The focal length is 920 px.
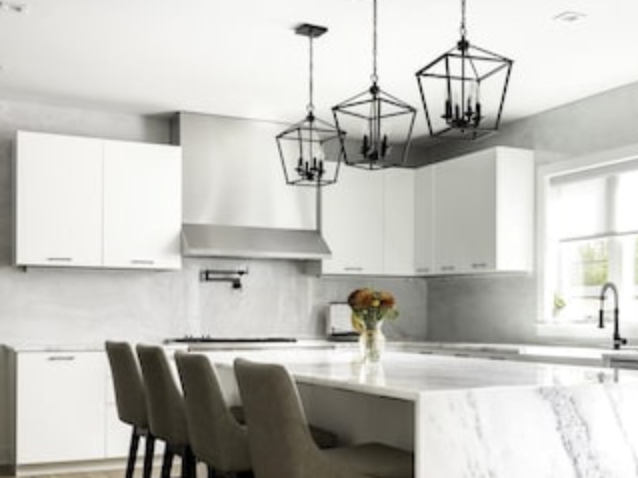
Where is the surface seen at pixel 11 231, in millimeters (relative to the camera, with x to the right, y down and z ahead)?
(-2142, -50, 6617)

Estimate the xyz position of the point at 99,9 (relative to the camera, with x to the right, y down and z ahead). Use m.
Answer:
(-1.06, -1.11, 4.62)

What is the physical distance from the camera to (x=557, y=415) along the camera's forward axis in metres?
2.74

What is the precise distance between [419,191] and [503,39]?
8.94ft

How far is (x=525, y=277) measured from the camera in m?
6.71

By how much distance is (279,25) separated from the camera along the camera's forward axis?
4.80m

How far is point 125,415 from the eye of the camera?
4.73 metres

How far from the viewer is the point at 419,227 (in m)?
7.56

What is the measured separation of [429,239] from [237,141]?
1.71 meters

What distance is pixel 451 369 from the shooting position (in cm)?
353

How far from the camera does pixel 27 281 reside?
665cm

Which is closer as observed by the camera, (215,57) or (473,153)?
(215,57)

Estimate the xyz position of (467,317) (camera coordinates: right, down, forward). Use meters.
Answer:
(1.20, 0.63, 7.42)

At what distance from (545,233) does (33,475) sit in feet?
12.6

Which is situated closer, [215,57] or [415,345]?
[215,57]

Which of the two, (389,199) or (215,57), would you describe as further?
(389,199)

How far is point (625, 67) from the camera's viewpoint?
17.9ft

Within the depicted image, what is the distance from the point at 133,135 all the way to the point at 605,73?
347 centimetres

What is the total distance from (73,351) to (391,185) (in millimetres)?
2869

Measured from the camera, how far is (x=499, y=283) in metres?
7.01

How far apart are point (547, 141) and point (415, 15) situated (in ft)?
7.68
